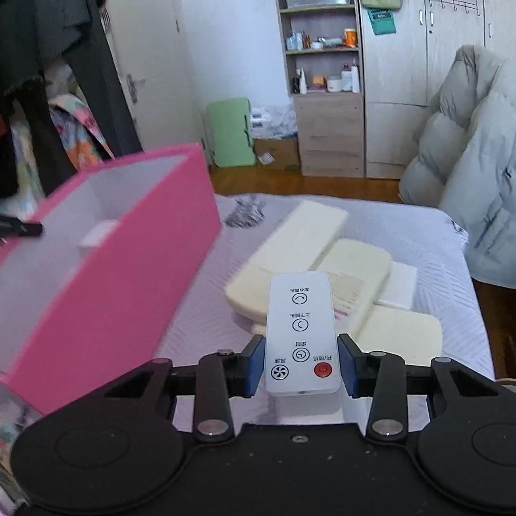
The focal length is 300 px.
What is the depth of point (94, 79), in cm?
66.5
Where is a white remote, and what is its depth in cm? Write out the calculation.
Pixel: (300, 355)
Opposite edges: (266, 336), (335, 331)
Apparent size = √((335 - 266)² + (336 - 331)²) = 69 px
Actual size ≈ 3.3 cm
Depth = focal length × actual size / apparent size = 300 × 3.3 / 69 = 14.3 cm
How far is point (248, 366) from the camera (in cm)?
10.1
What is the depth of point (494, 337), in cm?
90.1
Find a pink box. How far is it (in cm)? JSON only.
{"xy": [71, 321], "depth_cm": 13.8}
